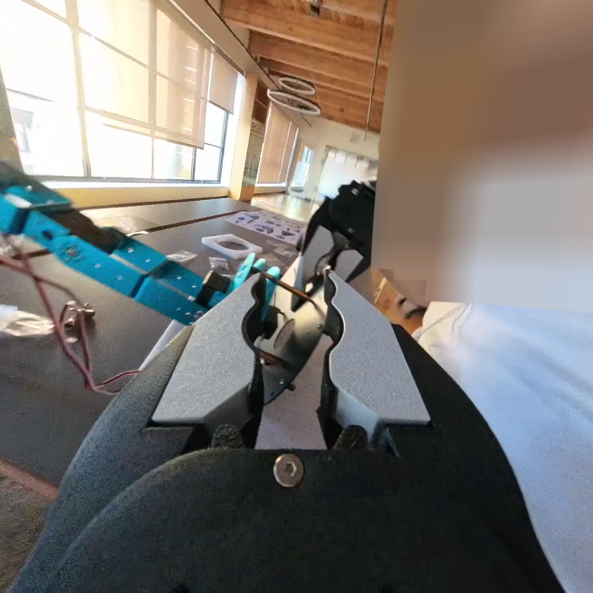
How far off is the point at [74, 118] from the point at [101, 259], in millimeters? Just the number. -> 4500
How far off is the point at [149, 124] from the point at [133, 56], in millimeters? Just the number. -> 817
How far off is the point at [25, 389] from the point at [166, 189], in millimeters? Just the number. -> 5314
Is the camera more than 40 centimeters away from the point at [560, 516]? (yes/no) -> no
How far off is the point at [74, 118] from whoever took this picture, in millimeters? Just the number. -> 3115
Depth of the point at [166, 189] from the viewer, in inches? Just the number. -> 181.7
